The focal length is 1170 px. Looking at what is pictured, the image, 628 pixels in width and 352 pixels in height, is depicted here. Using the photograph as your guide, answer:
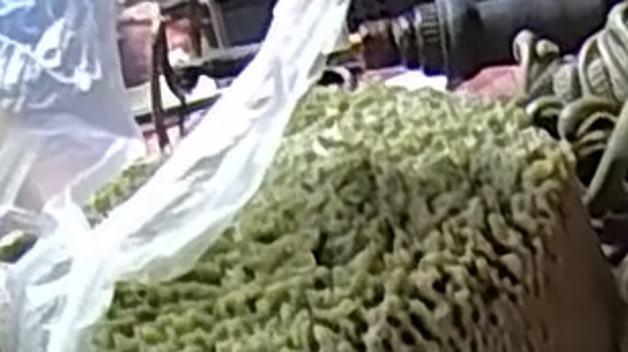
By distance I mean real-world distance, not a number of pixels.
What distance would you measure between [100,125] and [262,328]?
6.8 cm

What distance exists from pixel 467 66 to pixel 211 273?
5.22 inches

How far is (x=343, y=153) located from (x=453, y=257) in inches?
1.69

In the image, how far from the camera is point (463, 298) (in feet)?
0.595

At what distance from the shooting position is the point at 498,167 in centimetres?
20.8

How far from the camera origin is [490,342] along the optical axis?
0.604 ft

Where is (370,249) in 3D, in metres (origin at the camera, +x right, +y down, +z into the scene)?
(0.009, 0.012, 0.191)

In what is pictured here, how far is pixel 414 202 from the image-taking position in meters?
0.202

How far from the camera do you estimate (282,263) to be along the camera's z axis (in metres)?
0.196

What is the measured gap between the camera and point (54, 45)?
233 millimetres

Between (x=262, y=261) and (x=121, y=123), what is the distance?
0.054 m

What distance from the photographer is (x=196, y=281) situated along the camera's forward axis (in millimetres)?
201

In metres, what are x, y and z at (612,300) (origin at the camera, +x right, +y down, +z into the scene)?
(0.054, 0.023, 0.207)

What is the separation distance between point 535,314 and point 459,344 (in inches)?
0.64

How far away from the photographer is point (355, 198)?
0.679 ft

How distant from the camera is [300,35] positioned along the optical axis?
209 mm

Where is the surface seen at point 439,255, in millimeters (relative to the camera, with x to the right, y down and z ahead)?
(20, 13, 186)

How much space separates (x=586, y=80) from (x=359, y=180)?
7.6cm

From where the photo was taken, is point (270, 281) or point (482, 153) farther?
point (482, 153)
